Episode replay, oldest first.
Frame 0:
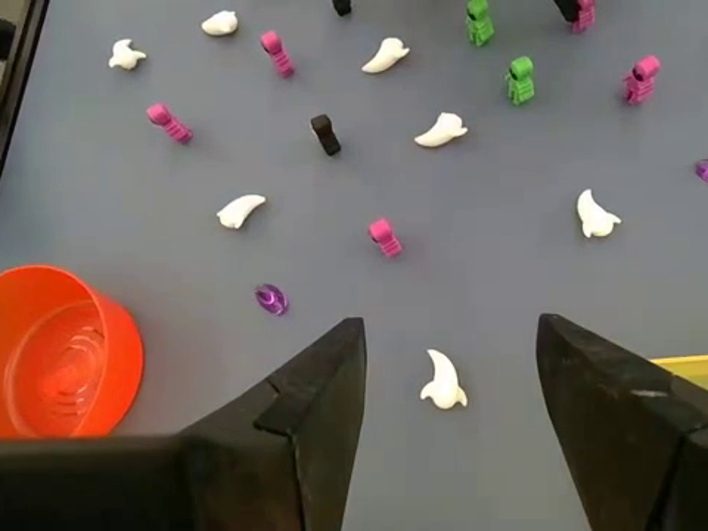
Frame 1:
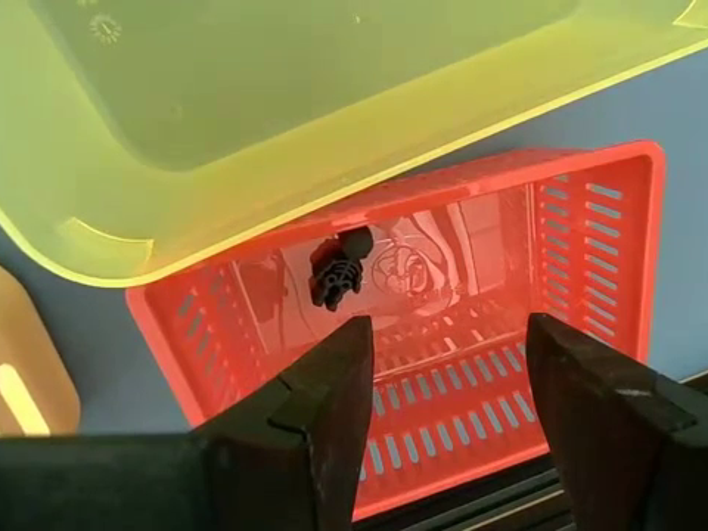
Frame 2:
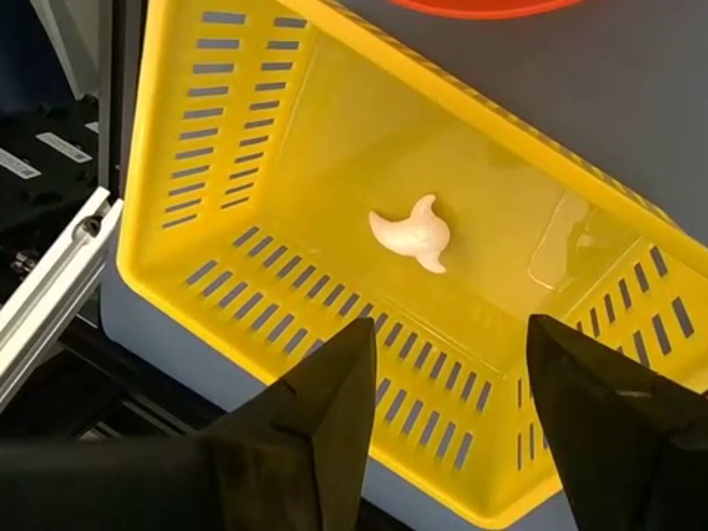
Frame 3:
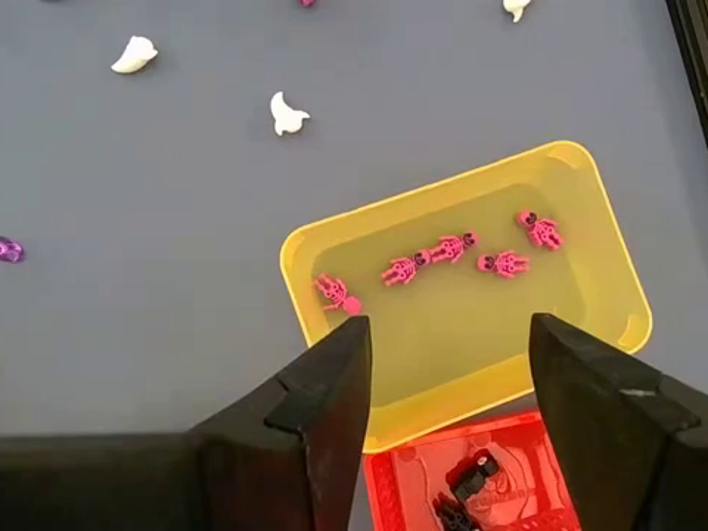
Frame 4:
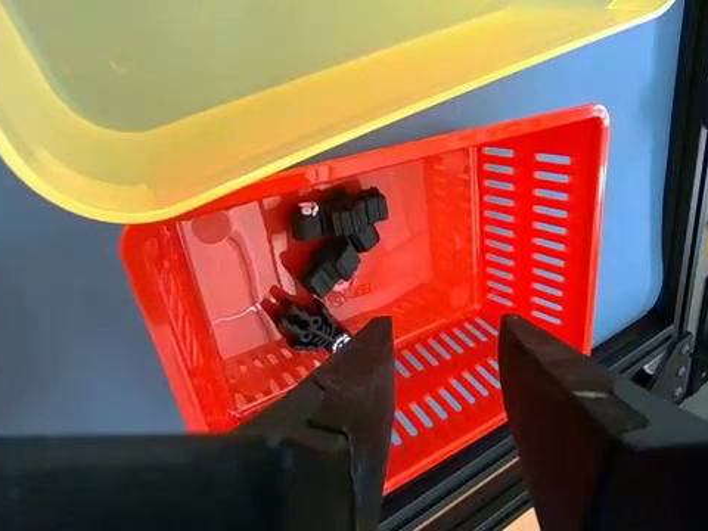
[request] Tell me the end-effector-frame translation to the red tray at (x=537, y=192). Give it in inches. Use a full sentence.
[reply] The gripper-frame move from the fingertips to the red tray at (x=537, y=192) is 1.7 inches right, 0.6 inches up and 3.7 inches forward.
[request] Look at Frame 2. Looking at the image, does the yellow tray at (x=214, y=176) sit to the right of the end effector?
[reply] No.
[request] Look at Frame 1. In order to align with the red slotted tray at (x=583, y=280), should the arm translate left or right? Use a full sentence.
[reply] To line up with the red slotted tray at (x=583, y=280), the gripper must shift right.
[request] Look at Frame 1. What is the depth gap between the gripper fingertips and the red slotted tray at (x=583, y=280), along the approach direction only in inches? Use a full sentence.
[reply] Along the gripper's pointing direction, the red slotted tray at (x=583, y=280) lies ahead of the fingertips by 3.1 inches.
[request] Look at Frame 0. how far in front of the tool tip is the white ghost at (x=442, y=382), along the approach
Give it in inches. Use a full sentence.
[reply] The approach-axis offset between the TCP and the white ghost at (x=442, y=382) is 5.0 inches.
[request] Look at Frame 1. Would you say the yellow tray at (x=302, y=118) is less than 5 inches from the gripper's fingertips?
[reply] Yes.
